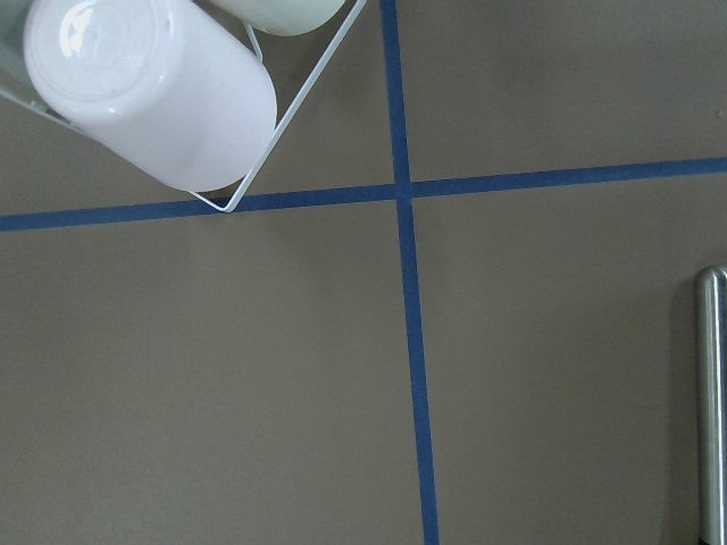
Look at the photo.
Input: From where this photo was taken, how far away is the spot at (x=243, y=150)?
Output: Around 234 mm
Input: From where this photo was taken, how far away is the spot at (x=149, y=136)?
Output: Around 192 mm
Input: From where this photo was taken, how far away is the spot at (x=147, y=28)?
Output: Around 172 mm
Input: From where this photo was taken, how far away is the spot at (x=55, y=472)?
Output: Around 339 mm
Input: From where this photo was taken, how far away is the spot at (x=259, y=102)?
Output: Around 231 mm
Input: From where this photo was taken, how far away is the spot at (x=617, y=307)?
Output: Around 340 mm
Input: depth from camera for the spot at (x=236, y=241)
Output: Around 336 mm
